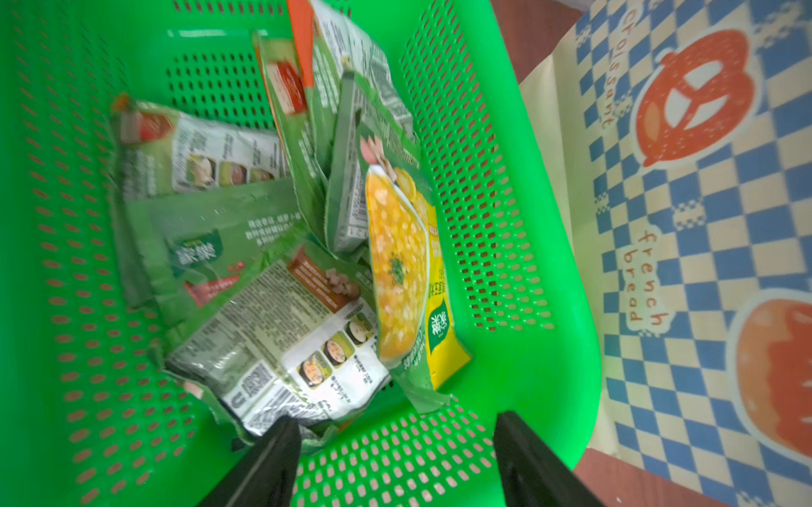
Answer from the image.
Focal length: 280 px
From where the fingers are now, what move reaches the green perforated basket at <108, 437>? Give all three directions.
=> 13.4 cm left; 3.8 cm down; 1.9 cm forward.
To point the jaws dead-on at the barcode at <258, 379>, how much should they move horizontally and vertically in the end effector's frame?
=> 8.2 cm left; 4.4 cm down.
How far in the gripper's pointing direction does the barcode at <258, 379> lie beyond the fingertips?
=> Approx. 5.5 cm.
